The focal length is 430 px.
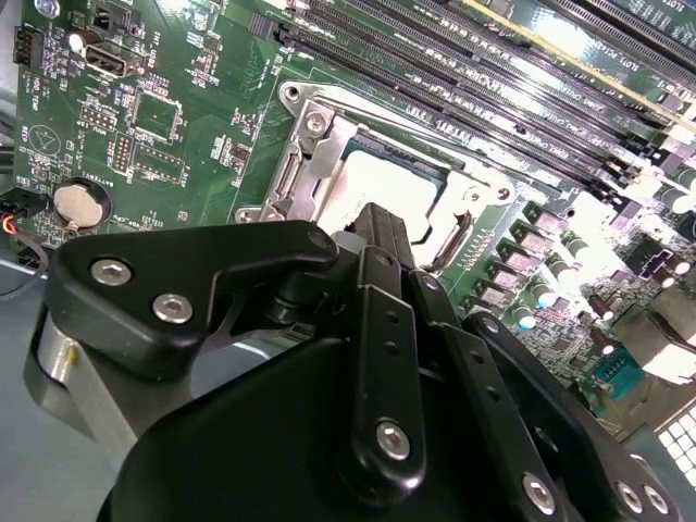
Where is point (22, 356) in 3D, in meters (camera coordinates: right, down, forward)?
(-0.126, 0.038, 0.166)

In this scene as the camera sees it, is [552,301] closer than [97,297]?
No

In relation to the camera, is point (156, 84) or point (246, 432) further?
point (156, 84)

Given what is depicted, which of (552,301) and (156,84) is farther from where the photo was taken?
(552,301)

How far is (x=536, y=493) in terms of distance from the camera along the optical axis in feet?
0.218

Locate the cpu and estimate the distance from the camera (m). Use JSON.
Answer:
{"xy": [383, 181], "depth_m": 0.171}

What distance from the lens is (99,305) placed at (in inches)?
2.67

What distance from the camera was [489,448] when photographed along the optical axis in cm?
7.2

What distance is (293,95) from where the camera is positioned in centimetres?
16.3

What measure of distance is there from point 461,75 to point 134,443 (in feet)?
0.494

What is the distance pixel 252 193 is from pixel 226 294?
93mm

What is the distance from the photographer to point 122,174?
0.180m

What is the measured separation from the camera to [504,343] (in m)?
0.118

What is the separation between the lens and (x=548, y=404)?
102mm

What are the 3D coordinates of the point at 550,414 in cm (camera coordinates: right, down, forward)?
(4.8, 3.7, 10.1)

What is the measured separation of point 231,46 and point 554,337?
201mm

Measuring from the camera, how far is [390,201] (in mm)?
175

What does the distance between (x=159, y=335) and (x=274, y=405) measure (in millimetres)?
22
